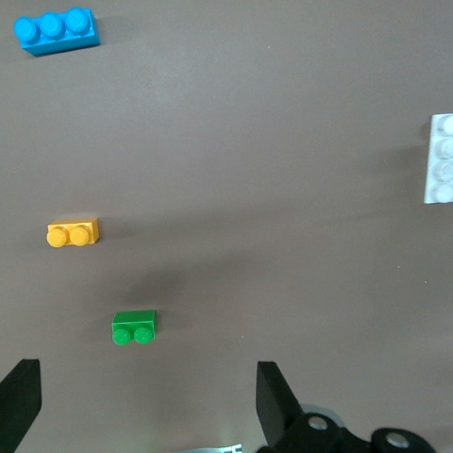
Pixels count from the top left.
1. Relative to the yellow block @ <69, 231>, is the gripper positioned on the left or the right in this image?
right
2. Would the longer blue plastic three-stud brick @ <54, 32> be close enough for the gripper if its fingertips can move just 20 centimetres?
no
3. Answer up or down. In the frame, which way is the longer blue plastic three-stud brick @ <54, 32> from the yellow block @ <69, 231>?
up
